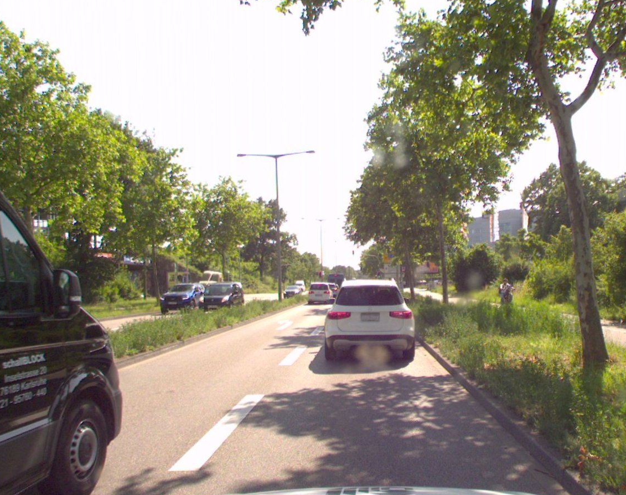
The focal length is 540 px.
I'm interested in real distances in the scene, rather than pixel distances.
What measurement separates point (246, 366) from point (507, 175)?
62.0 ft

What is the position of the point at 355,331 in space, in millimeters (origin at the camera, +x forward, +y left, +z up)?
(10210, -858, -1589)

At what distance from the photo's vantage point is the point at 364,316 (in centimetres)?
1022

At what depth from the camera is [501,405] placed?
6026 millimetres

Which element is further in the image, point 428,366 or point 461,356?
point 428,366

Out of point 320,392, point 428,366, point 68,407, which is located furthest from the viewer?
point 428,366

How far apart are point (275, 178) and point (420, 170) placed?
54.4 ft

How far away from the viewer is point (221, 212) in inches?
2334

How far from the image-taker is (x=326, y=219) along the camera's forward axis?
73.7 meters

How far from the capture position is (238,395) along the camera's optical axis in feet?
24.5

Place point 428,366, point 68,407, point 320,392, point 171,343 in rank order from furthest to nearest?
point 171,343 → point 428,366 → point 320,392 → point 68,407

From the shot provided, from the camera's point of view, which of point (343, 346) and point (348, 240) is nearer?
point (343, 346)

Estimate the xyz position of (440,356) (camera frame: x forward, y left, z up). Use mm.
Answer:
(10048, -2493, -2075)

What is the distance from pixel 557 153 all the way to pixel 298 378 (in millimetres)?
5474

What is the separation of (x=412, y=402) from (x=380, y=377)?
1.78 metres

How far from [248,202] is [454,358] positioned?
155 ft

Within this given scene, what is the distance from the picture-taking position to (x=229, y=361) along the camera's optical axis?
35.7 ft

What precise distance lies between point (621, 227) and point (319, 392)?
16.0m

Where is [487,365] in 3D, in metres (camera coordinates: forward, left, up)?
(8.44, -2.88, -1.90)

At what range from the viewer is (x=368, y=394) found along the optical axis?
731 centimetres

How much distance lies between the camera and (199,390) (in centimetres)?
802

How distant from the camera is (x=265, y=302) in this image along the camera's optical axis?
27472mm

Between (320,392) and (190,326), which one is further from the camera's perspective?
(190,326)
